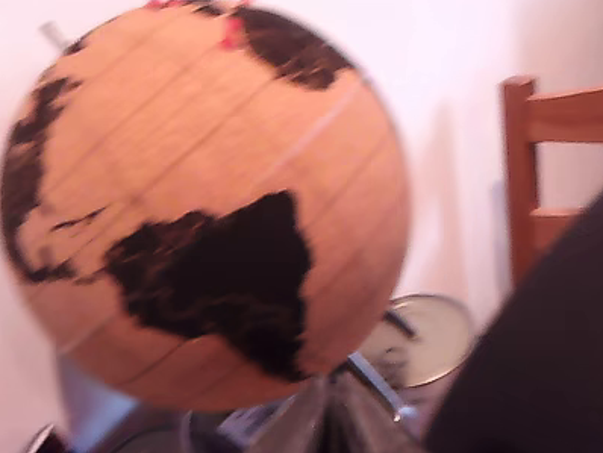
Query: What is the depth value of the point at x=215, y=393, in centimeters?
Result: 41.6 cm
Query: does the point at x=153, y=323 sit closer to the lens than the point at x=334, y=443 does
Write 1 for yes and 0 for no.
Result: 0
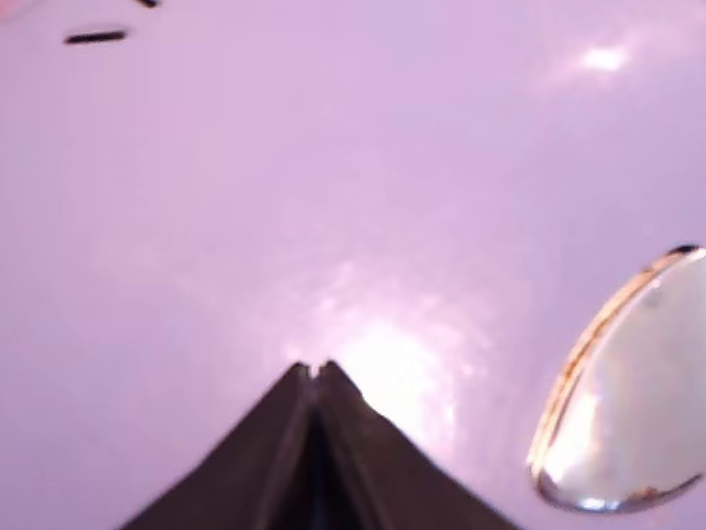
Query: What is the depth value of the point at x=290, y=401, in centimeters?
Result: 11.7 cm
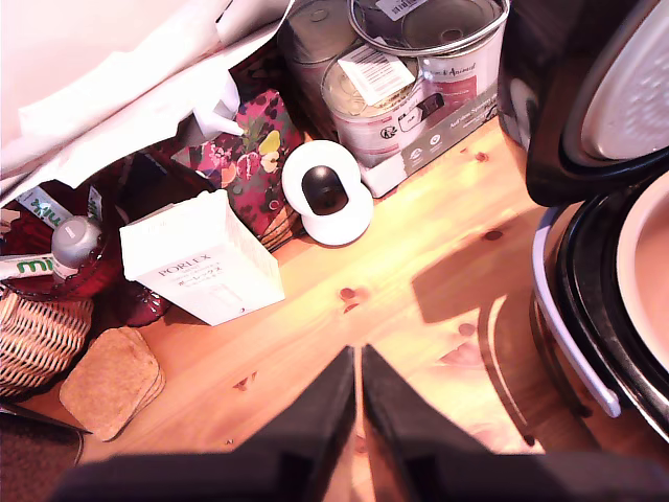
Query: What is the depth value of the point at x=325, y=439, in centimeters?
Result: 8.4 cm
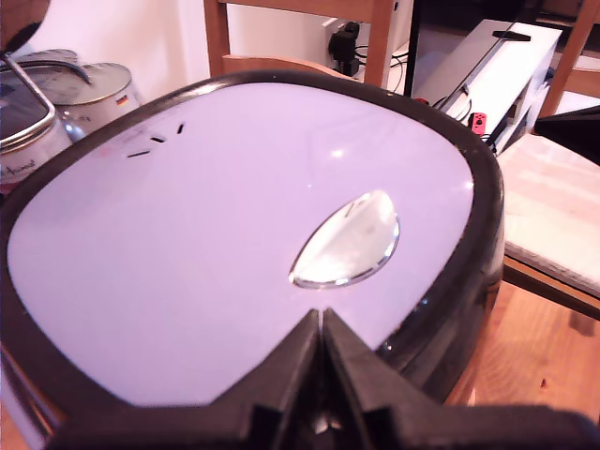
Query: What is the depth value of the point at x=352, y=384, in centimeters?
Result: 8.6 cm
